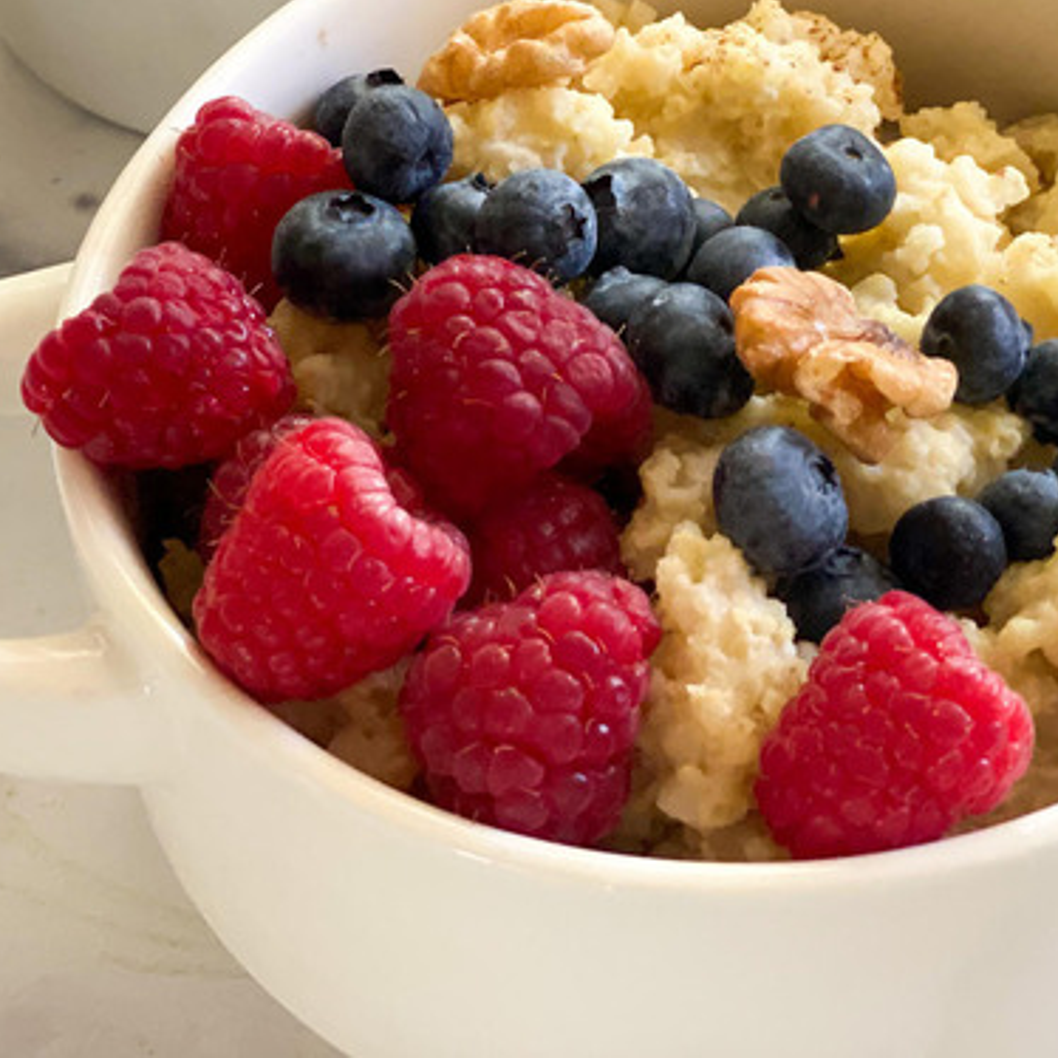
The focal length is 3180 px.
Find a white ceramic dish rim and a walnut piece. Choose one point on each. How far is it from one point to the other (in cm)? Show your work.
White ceramic dish rim: at (654, 872), depth ≈ 27.8 cm
Walnut piece: at (835, 357), depth ≈ 31.3 cm
Difference across the image ≈ 4.9 cm
Depth difference = 31.3 - 27.8 = 3.5 cm
Total distance = √(difference across the image² + depth difference²) = √(4.9² + 3.5²) = 6.0 cm
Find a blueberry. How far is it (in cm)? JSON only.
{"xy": [779, 499], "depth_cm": 30.4}
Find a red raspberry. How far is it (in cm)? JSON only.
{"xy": [323, 570], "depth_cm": 28.7}
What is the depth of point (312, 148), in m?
0.337
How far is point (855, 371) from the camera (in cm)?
31.5
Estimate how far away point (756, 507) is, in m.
0.304
